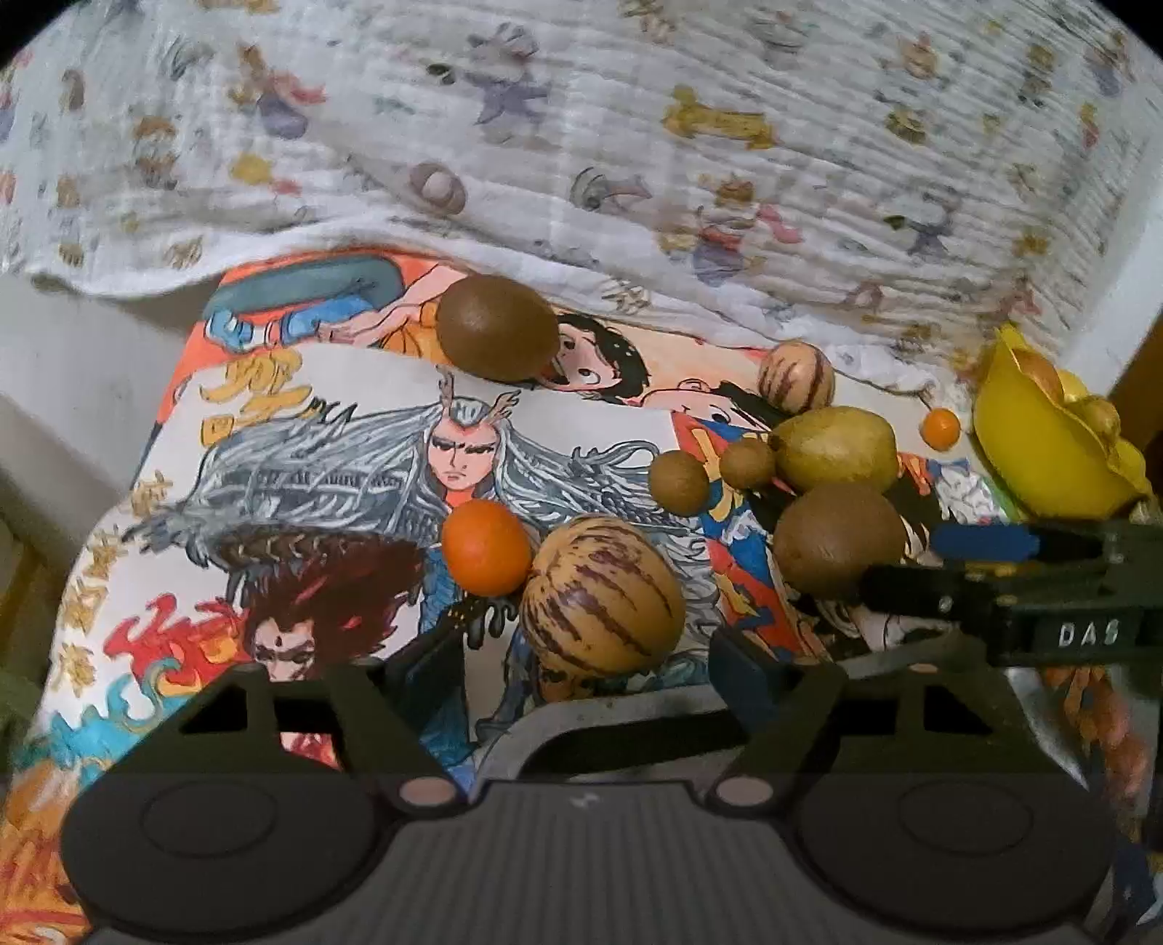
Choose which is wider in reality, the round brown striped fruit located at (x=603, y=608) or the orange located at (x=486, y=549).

the round brown striped fruit

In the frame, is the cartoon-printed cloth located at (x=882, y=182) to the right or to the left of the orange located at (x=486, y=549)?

right

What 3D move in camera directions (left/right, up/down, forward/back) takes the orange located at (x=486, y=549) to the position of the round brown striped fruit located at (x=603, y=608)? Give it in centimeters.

right by 3.8 centimetres / down by 1.4 centimetres / back by 2.7 centimetres

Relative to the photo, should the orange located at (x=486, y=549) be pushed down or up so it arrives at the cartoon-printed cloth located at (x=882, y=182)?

up

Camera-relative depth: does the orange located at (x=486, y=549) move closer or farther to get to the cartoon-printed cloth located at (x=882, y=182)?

farther

